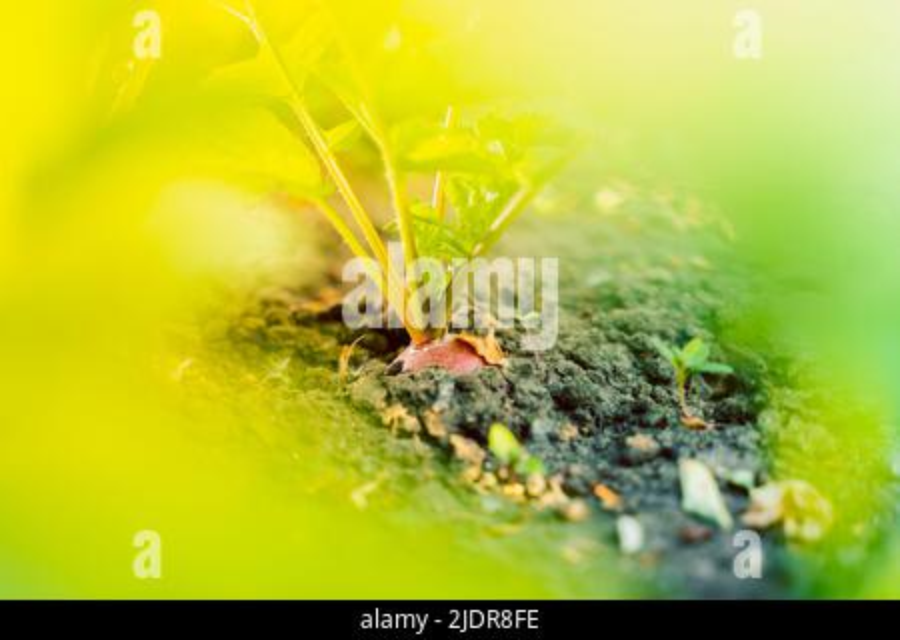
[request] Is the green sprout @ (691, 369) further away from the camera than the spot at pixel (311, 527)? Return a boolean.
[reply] True
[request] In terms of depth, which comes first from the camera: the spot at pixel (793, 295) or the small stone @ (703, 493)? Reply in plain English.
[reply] The small stone @ (703, 493) is closer.
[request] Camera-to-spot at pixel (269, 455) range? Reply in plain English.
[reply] Looks like 48.4 cm.
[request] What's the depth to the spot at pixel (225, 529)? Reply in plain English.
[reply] It's 46.2 cm away.
